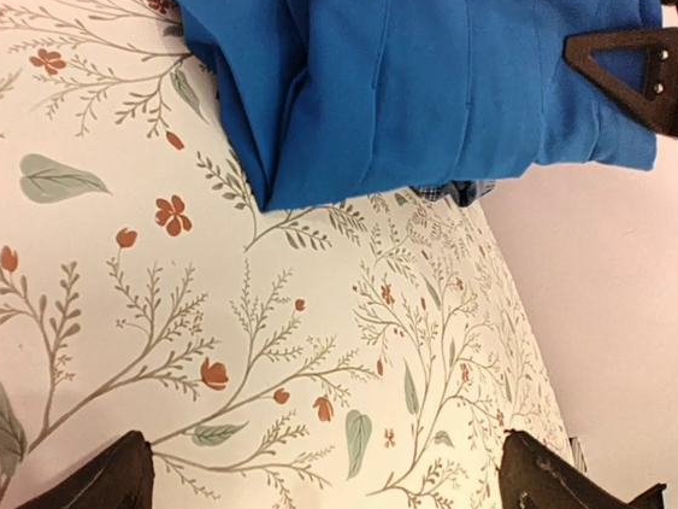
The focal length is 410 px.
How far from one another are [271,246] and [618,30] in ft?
0.783

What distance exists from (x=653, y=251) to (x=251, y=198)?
1.931 ft

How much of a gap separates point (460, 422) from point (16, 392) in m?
0.259

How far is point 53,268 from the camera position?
0.329ft

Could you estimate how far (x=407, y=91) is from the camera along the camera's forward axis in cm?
18.0

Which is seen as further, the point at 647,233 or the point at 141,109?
the point at 647,233

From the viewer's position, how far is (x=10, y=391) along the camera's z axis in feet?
0.254

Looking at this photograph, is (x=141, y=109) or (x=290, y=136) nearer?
(x=141, y=109)

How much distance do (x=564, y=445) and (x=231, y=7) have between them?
639 millimetres

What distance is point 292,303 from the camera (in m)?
0.178

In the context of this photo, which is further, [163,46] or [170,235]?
[163,46]

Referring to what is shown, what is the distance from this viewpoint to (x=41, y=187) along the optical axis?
104 millimetres

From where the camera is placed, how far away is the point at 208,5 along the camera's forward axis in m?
0.162

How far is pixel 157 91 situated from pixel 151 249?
0.078m

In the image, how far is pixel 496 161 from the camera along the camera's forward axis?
211 millimetres

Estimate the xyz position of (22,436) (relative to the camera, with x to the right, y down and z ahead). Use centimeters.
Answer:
(-8.0, 4.6, 7.5)

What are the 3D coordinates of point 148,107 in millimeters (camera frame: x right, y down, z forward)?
(-80, -62, 153)

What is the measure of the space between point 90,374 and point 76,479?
0.040 meters

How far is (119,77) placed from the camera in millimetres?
145

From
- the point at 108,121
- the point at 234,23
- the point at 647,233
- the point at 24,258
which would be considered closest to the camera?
the point at 24,258

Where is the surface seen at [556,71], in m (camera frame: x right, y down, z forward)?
(0.127, -0.105, 0.200)

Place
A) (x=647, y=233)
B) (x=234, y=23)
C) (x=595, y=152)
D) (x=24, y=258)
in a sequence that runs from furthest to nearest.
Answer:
(x=647, y=233) > (x=595, y=152) > (x=234, y=23) > (x=24, y=258)

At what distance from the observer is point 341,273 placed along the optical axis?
21.7 cm
